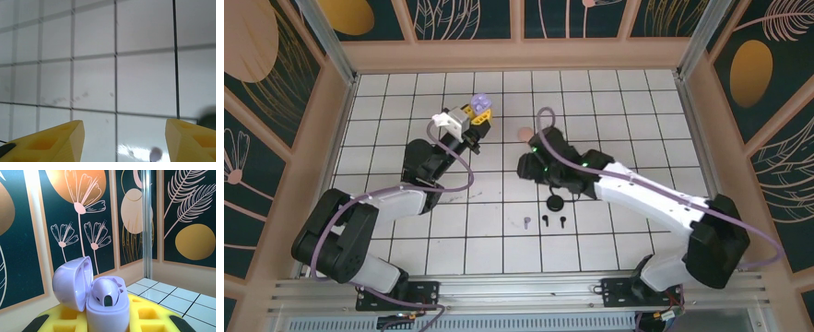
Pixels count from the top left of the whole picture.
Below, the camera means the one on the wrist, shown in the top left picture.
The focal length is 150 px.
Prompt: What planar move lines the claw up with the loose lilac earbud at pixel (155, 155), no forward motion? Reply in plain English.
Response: Approximately 0.049 m right and 0.142 m down.

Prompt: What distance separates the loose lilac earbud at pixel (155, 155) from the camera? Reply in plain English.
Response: About 0.227 m from the camera.

